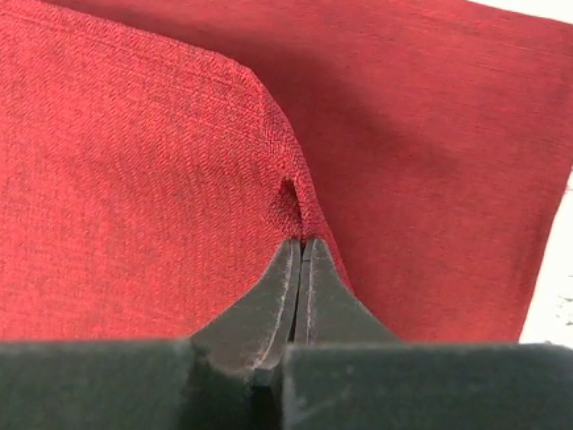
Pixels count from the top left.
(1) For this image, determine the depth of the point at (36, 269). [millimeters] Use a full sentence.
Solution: The distance between the lens and the point at (36, 269) is 242 mm.
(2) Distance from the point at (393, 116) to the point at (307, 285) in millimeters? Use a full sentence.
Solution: Taking depth into account, the point at (307, 285) and the point at (393, 116) are 120 mm apart.
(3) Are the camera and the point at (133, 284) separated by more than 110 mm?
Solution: Yes.
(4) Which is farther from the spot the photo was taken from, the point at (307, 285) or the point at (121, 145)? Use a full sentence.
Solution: Seen from the camera, of the point at (307, 285) and the point at (121, 145) the further one is the point at (121, 145).
